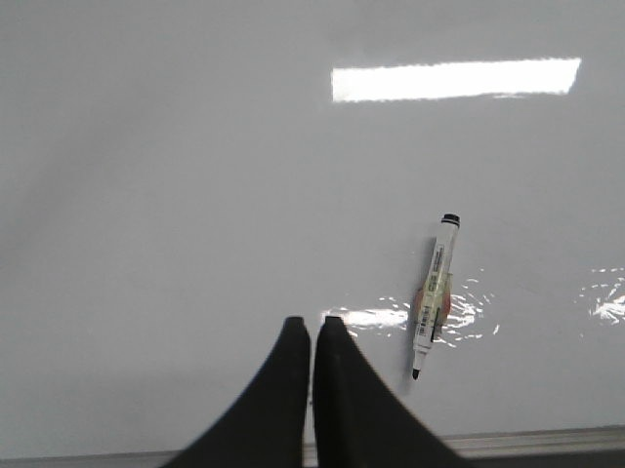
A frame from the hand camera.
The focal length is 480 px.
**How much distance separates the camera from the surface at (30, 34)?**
About 46.2 cm.

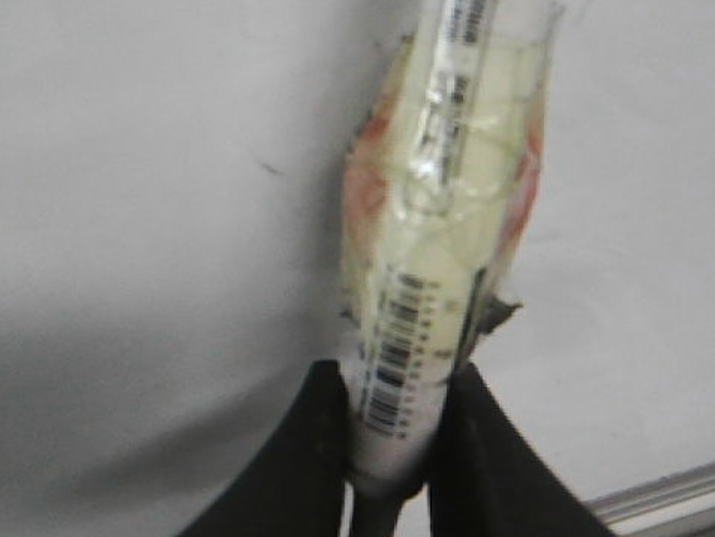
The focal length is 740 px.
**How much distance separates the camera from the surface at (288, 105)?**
About 10.1 cm.

